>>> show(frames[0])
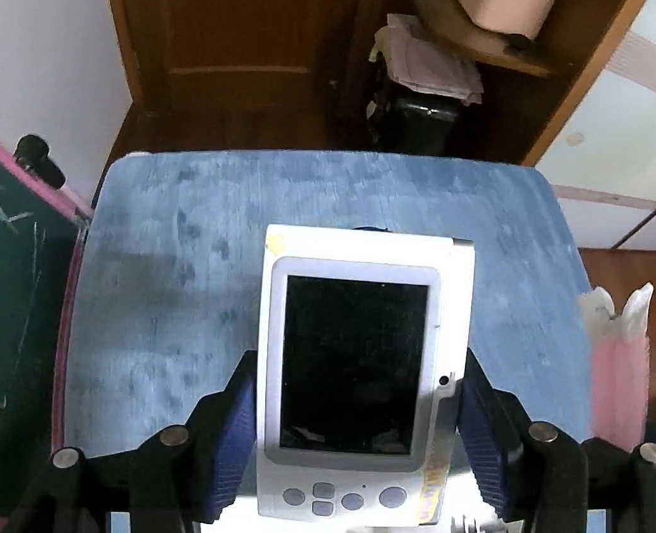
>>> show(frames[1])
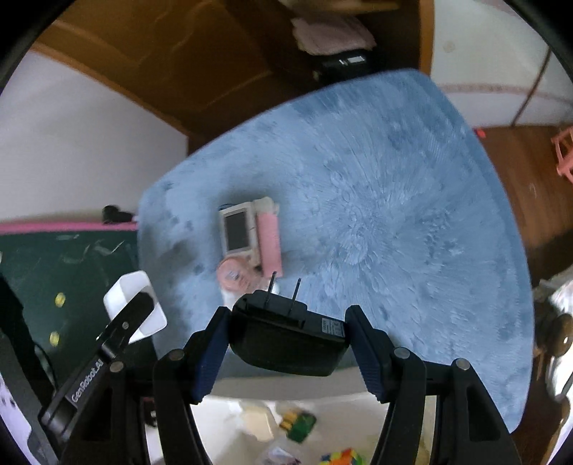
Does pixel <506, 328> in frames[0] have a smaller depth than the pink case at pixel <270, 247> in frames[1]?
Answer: Nope.
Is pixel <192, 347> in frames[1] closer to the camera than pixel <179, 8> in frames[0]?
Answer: Yep.
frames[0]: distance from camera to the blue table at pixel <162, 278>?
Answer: 40.7 cm.
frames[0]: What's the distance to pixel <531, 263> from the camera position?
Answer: 46.6 cm.
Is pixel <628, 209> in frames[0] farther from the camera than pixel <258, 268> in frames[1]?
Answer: Yep.
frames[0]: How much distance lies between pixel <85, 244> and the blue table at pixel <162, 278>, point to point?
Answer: 12.1 cm.
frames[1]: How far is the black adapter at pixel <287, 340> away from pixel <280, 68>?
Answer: 135.0 cm.
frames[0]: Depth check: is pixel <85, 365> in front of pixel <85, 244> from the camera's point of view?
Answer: Yep.
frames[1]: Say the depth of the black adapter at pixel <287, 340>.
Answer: 9.9 cm.
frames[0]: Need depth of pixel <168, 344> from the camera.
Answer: 37.5 cm.
